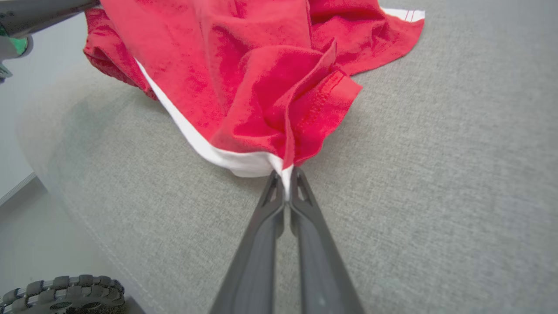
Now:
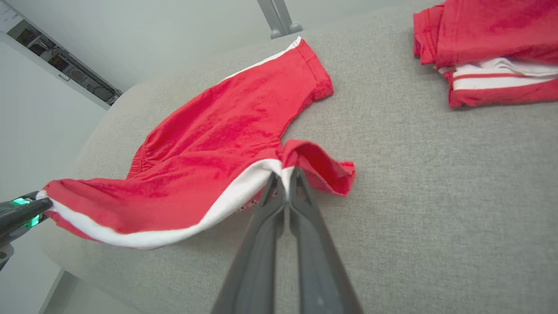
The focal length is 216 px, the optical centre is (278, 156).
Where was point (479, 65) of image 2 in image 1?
out of view
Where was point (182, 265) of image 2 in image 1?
[234, 222]
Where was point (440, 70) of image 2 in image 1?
out of view
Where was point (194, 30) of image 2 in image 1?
out of view
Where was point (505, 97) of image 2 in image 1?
out of view
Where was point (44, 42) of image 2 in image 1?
out of view
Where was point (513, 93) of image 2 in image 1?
out of view
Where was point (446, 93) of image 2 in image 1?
out of view
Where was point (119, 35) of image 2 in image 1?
out of view
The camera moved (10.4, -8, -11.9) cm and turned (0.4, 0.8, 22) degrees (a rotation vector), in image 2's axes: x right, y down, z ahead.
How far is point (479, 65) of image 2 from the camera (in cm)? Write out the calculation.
In image 1: out of view, so can't triangulate
Estimated depth ≈ 18.8 cm
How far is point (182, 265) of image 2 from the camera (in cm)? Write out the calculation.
In image 1: (234, 222)
Lens distortion: small
With the camera's turn undone = (234, 222) rotated by (-0.4, -0.8, -22) degrees = (259, 236)
Shift in x = 259 - 182 = 77 px
Pixels from centre = 259 - 278 = -19 px
Depth = (focal length * move right - pixels from centre * move ahead) / shift = (216 * 10.4 - (-19) * (-11.9)) / 77 = (2246.4 - 226.1) / 77 = 2020.3 / 77 = 26.2 cm
